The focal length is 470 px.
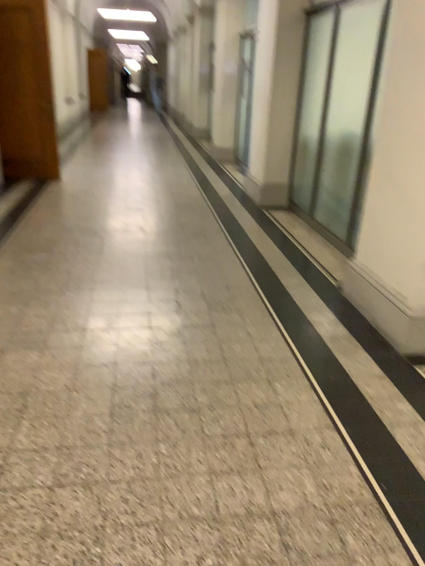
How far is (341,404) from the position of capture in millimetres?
2311

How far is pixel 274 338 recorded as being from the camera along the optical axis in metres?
2.88

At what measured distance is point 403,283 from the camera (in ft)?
8.83

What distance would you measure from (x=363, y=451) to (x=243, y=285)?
1759 mm

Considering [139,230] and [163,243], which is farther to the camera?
[139,230]

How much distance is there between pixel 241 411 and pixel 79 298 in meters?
1.56

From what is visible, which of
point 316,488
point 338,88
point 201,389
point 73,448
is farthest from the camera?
point 338,88

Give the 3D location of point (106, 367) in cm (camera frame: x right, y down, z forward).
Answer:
(-57, 46, 253)

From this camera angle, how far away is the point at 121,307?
3178 millimetres

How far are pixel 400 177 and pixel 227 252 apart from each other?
72.4 inches

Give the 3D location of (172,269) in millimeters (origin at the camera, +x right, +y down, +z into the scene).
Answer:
(-331, -94, 3832)

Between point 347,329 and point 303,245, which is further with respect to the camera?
point 303,245

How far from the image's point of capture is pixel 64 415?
2152 millimetres

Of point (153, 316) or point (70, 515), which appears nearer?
point (70, 515)

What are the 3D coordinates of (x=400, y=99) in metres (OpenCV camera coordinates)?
(1.09, -1.06, 2.75)

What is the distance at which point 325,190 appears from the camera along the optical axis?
188 inches

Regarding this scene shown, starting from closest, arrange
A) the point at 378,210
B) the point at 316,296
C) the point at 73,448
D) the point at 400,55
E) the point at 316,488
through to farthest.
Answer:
the point at 316,488, the point at 73,448, the point at 400,55, the point at 378,210, the point at 316,296

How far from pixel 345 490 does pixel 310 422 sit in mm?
399

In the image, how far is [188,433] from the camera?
6.84ft

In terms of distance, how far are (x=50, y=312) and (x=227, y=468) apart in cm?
172

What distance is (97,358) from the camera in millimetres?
2600

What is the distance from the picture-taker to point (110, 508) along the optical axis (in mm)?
1709

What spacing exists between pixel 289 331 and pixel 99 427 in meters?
1.37
